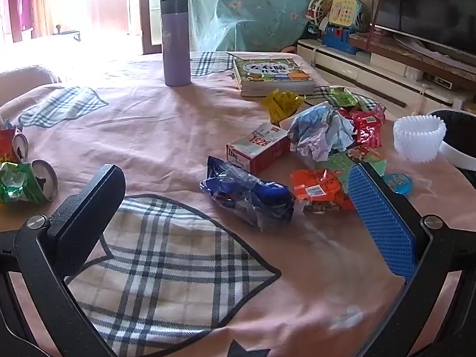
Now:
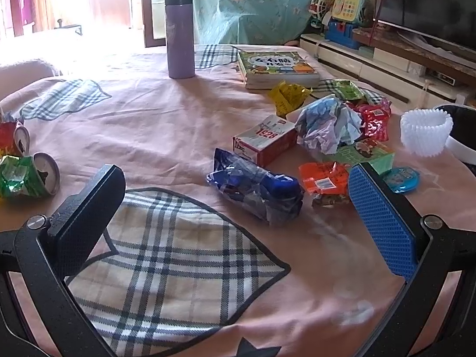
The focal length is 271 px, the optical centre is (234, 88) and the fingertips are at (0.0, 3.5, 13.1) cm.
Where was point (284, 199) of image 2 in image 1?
[275, 206]
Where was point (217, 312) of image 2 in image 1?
[209, 314]
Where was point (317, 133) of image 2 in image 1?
[309, 141]
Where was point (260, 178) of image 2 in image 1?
[251, 186]
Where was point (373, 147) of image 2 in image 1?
[365, 154]
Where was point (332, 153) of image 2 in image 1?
[323, 160]
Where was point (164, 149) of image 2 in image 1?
[159, 157]
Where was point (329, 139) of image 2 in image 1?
[320, 147]
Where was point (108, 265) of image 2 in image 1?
[104, 269]
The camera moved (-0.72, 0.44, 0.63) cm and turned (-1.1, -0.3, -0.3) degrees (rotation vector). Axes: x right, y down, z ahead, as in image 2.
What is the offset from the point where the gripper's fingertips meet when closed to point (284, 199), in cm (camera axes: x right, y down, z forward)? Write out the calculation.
Same point in image 1: (275, 206)
Lens distortion: too large to triangulate
Depth ≈ 23.4 cm
Right of the camera ≈ 4.6 cm
Down from the camera ≈ 10.4 cm
Offset = (right, down, depth) − fingertips = (4.6, 10.4, 23.4) − (0.0, 3.5, 13.1) = (4.6, 6.9, 10.3) cm
Is that point where the fingertips would close? no
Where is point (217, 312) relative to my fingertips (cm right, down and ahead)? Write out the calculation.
Same point in image 1: (209, 314)
Lens distortion: too large to triangulate
Depth ≈ 15.8 cm
Right of the camera ≈ -1.3 cm
Down from the camera ≈ 17.6 cm
Offset = (right, down, depth) − fingertips = (-1.3, 17.6, 15.8) − (0.0, 3.5, 13.1) = (-1.3, 14.1, 2.7) cm
Is that point where the fingertips would close? no
